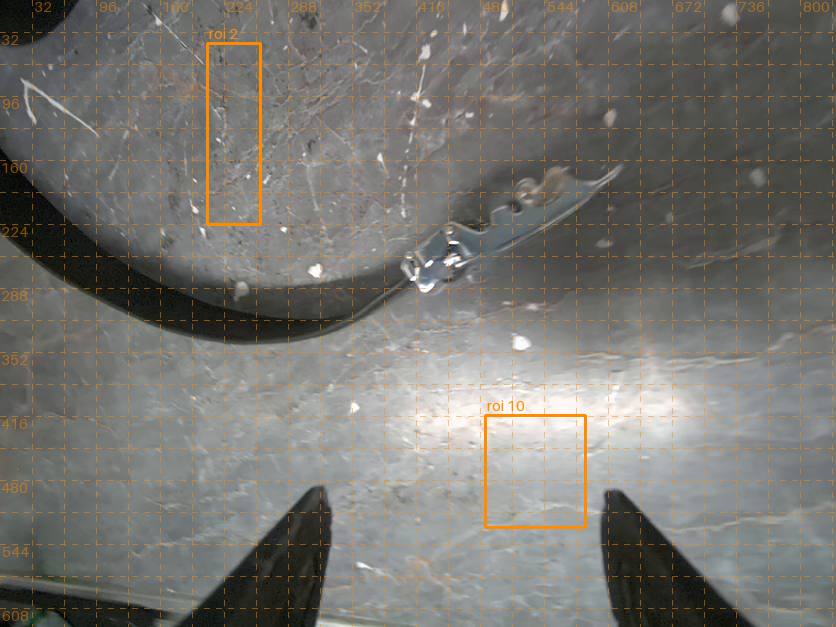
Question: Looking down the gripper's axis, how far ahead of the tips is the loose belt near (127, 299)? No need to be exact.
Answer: 136mm

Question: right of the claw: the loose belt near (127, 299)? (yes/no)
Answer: no

